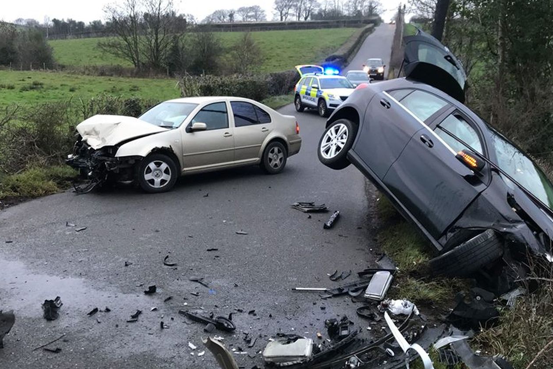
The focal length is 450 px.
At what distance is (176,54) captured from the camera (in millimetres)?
37747

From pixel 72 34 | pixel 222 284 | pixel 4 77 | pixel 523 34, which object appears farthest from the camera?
pixel 72 34

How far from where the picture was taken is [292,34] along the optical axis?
66851 millimetres

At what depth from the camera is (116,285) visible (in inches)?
178

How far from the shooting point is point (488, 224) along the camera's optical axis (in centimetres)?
451

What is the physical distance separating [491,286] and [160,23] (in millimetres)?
38193

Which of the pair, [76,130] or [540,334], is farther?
[76,130]

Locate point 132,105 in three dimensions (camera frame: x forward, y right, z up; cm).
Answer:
(1185, -379, 209)

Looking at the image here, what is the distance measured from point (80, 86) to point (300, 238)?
26.2 meters

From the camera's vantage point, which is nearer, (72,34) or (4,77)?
(4,77)

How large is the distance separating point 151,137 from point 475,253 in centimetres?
540

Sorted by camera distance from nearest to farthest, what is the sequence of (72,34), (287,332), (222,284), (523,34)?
(287,332) → (222,284) → (523,34) → (72,34)

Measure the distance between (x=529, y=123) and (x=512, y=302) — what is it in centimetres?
864

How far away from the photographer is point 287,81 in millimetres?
28243

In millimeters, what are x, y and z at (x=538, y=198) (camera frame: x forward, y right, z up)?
(4896, 2850, -153)

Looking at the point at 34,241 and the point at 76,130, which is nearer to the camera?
the point at 34,241

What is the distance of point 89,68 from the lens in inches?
1485

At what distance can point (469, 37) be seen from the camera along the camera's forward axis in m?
14.0

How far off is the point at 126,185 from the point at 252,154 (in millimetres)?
2530

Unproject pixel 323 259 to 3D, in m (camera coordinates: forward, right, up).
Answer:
(5.42, 0.56, -0.90)

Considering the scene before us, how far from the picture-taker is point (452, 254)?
4456mm

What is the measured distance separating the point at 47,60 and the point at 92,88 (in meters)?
15.1

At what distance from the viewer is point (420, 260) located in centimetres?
515
